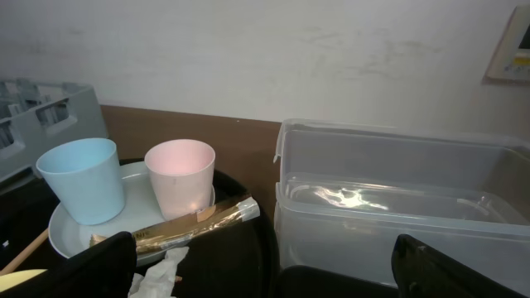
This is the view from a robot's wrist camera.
Q: Which way, right or left in the image, would the pink cup at (180,158) be shoved if the chopstick at (30,248) were pushed straight into it?
a: left
b: right
A: b: right
Q: If a printer prints this photo starting from its bottom edge, which of the chopstick at (30,248) or the pink cup at (180,158) gets printed first?
a: the pink cup
b: the chopstick
A: b: the chopstick
Q: If pixel rows were numbered from the bottom of the photo upward, which of the pink cup at (180,158) or the chopstick at (30,248) would sit on a lower-numbered row?
a: the chopstick
b: the pink cup
A: a: the chopstick
